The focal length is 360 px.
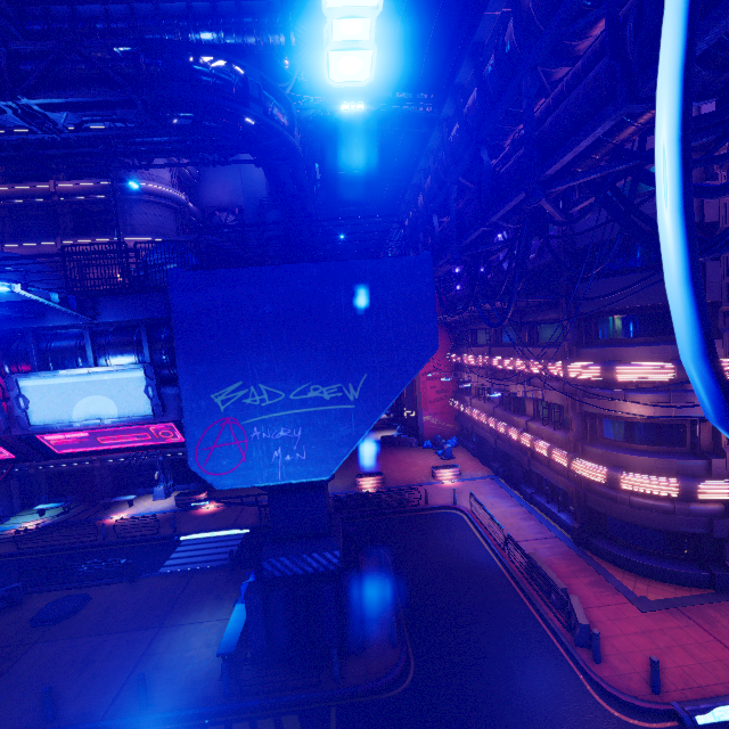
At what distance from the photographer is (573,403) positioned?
710 inches

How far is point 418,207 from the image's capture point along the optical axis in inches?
686

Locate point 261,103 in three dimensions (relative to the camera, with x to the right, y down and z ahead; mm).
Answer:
(-4523, -11469, 15992)

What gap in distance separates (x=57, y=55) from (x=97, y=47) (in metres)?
1.42

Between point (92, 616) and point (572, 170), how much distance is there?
2392 cm

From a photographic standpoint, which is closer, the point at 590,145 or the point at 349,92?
the point at 590,145

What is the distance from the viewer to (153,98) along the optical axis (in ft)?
46.8

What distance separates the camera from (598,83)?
5.68 m

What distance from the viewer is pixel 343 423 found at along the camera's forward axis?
10.4 metres

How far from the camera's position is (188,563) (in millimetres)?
20234

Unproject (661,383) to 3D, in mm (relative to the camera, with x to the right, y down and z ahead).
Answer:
(12268, 777, 15070)

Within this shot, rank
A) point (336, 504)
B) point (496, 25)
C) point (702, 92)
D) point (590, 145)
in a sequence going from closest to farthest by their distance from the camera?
point (702, 92) < point (590, 145) < point (496, 25) < point (336, 504)

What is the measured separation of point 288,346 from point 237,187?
124ft

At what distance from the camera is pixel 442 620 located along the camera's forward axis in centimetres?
1466

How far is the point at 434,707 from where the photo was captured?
11.2 m

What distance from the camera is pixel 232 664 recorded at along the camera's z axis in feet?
42.9

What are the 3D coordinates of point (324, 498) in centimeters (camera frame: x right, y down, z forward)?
(-152, 503, 1369)

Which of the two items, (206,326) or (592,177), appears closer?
(592,177)

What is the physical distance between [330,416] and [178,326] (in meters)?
4.86

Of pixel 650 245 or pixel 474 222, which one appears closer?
pixel 650 245

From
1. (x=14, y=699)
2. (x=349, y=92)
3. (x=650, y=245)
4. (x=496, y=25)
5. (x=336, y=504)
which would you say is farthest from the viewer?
(x=336, y=504)

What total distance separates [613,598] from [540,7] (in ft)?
63.4

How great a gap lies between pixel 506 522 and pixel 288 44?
23266 millimetres
